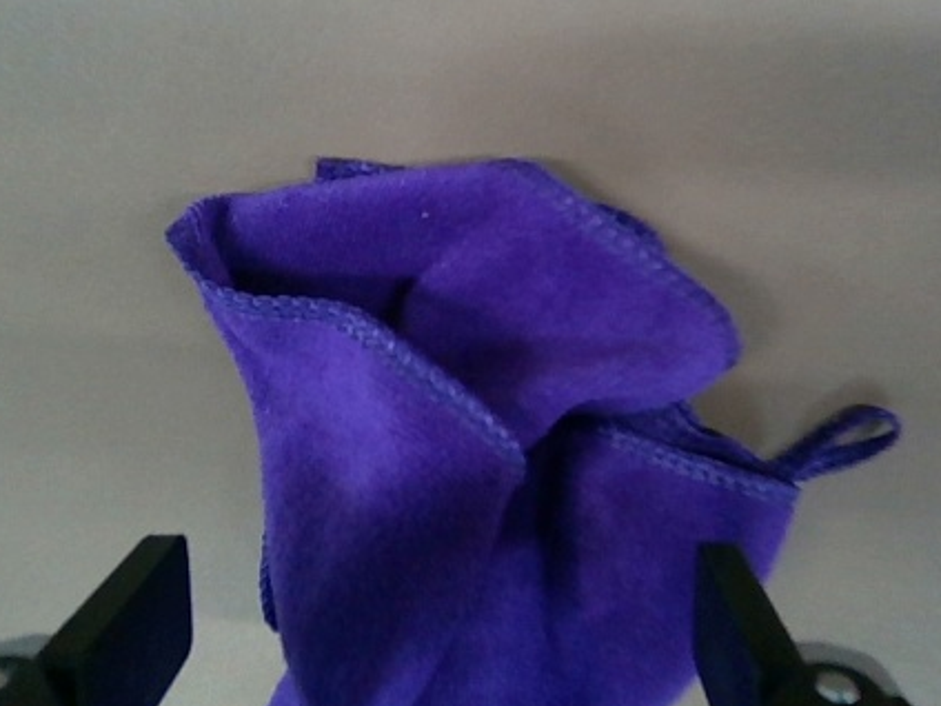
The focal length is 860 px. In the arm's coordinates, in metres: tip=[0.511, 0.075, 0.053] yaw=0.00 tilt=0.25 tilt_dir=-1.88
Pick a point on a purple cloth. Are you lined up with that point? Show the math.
Purple cloth: at (469, 347)
Where the gripper would land: (450, 558)
Offset right in the image ≈ 0.001 m
Offset up in the image ≈ 0.027 m
Image right, in the arm's axes = (cos(yaw), sin(yaw)) = (cos(0.00), sin(0.00)) = (1.000, 0.000)
Image up, in the arm's axes = (-sin(yaw), cos(yaw)) = (0.000, 1.000)
Move = offset right × image right + offset up × image up = 0.001 × (1.000, 0.000) + 0.027 × (0.000, 1.000) = (0.001, 0.027) m
Target = tip + move = (0.511, 0.075) + (0.001, 0.027) = (0.512, 0.102) m
Distance to move = √(0.001² + 0.027²) = 0.027 m
Lined up (within 0.02 m)? 0.027 ≥ 0.02, so no
